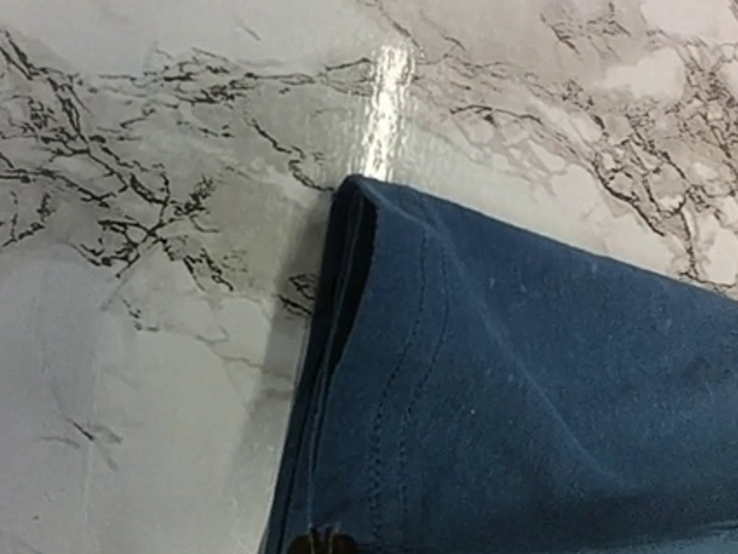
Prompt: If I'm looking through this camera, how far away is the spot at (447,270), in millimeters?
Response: 162 millimeters

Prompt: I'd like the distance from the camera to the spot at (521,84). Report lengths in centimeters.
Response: 16.8 centimeters

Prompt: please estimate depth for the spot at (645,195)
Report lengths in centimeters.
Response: 18.3 centimeters

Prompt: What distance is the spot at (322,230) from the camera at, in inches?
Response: 6.2 inches

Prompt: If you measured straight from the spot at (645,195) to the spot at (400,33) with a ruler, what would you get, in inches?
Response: 3.8 inches

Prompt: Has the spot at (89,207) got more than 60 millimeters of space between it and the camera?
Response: yes

